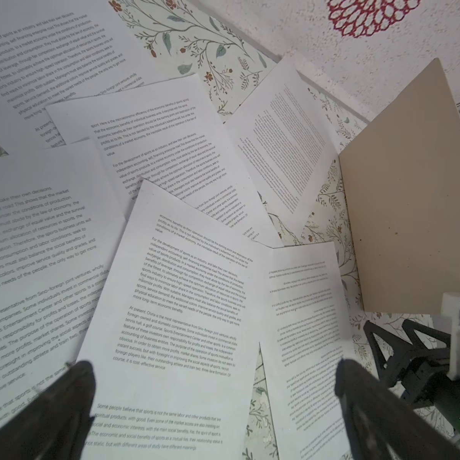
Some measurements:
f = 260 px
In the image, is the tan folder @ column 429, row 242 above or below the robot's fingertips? Above
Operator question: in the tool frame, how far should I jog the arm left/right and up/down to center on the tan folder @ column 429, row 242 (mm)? 301 mm to the right; 93 mm down
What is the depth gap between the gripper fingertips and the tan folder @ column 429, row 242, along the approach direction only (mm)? 253 mm
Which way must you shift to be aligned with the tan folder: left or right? Right
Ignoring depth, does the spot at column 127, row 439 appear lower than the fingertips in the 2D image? Yes
